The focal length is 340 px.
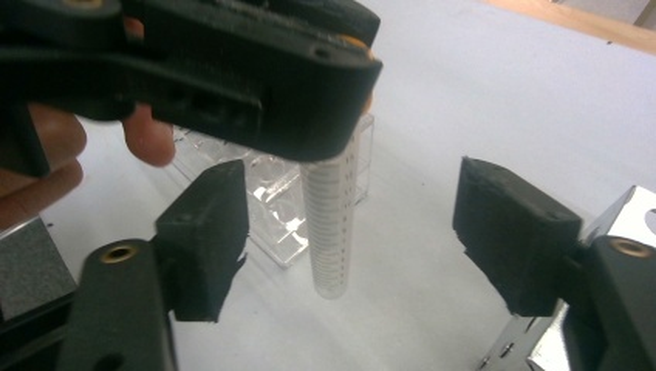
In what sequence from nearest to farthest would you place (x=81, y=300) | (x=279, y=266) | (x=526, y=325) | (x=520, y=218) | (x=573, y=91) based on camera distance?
(x=81, y=300) < (x=520, y=218) < (x=526, y=325) < (x=279, y=266) < (x=573, y=91)

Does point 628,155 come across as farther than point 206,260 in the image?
Yes

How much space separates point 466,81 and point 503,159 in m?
0.099

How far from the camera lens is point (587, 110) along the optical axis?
284 millimetres

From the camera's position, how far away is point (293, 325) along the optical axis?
18.6cm

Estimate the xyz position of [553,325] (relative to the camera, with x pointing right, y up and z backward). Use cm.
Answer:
(7.7, -4.7, -11.4)

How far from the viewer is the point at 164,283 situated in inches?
3.15

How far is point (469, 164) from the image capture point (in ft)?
0.355

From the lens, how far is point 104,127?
11.56 inches

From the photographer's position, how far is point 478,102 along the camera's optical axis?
0.965 ft

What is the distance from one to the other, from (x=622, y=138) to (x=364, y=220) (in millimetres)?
220

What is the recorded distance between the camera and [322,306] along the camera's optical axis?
19.2 centimetres

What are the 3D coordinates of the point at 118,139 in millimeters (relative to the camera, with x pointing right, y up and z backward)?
(-176, 40, -282)

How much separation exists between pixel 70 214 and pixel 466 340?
273 millimetres

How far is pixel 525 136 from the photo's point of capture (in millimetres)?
267

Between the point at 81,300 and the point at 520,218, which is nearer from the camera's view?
the point at 81,300

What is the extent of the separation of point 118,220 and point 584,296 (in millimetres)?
258

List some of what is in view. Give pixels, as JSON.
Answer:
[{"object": "tube", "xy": [328, 226]}]
